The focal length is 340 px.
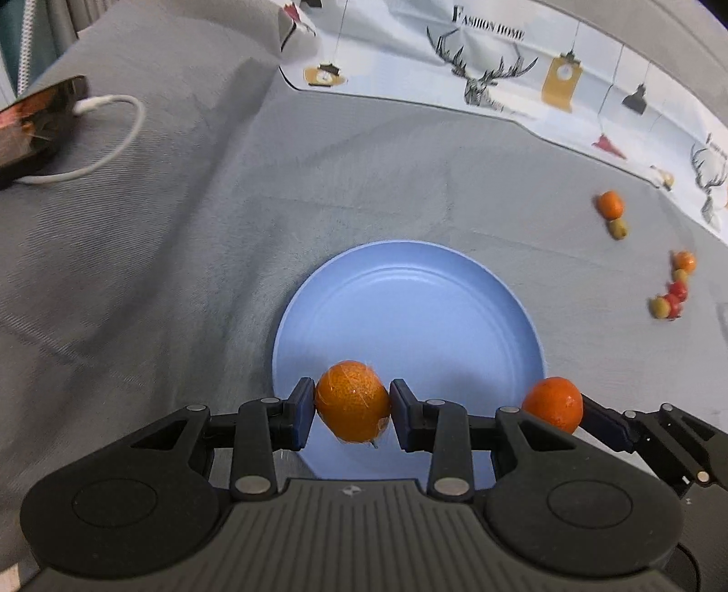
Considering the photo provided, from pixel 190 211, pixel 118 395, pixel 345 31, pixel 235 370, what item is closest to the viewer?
pixel 118 395

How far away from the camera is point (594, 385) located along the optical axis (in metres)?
0.243

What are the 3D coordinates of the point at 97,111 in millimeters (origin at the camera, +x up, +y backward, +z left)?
(102, -117, 137)

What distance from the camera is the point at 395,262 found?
0.835 feet

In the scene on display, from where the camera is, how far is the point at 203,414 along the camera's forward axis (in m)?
0.090

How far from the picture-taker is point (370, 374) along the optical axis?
139 mm

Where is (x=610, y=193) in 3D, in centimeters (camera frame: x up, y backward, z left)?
(14.3, -32.8, -33.1)

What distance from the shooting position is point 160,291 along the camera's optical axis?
0.691 feet

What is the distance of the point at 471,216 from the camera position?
30.7 cm

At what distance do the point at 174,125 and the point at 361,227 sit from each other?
0.561 ft

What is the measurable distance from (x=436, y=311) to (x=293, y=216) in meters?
0.141

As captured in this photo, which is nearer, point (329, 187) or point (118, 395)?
point (118, 395)

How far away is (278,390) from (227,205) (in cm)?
17.2

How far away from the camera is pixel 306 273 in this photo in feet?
0.824

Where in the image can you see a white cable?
(139,123)

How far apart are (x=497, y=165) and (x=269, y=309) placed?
0.990 feet

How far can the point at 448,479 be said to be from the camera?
0.062 metres

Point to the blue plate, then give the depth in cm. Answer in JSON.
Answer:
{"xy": [409, 301], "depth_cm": 24.9}

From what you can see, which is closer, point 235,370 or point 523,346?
point 235,370

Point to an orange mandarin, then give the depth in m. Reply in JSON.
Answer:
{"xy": [352, 401], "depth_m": 0.129}
